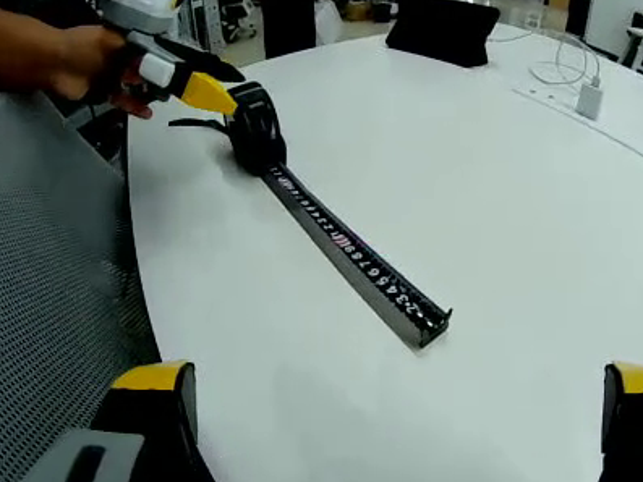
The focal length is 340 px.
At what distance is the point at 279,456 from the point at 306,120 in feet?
1.275

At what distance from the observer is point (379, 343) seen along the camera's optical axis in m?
0.212

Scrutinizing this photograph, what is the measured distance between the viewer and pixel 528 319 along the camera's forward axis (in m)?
0.202

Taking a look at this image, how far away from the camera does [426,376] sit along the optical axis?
19.1 cm

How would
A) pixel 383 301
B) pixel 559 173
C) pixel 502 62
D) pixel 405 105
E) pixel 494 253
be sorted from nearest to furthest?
pixel 383 301
pixel 494 253
pixel 559 173
pixel 405 105
pixel 502 62

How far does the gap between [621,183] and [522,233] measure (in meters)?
0.182

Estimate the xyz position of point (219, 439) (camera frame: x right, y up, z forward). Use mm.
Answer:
(-67, -120, 178)

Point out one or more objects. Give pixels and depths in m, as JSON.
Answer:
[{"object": "end hook", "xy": [428, 329], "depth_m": 0.196}]

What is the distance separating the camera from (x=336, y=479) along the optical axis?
0.156 meters

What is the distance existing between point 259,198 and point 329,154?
0.096 metres

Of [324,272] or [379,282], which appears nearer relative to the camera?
[379,282]

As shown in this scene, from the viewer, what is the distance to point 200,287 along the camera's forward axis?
0.861 ft

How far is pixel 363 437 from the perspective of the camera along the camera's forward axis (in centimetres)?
17.1

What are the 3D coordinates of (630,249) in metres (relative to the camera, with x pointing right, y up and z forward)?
(0.275, -0.016, 0.218)

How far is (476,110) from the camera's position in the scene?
0.417 metres

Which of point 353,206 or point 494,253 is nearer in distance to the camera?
point 494,253

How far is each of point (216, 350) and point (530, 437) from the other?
205 mm

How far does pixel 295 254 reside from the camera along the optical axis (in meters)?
0.275
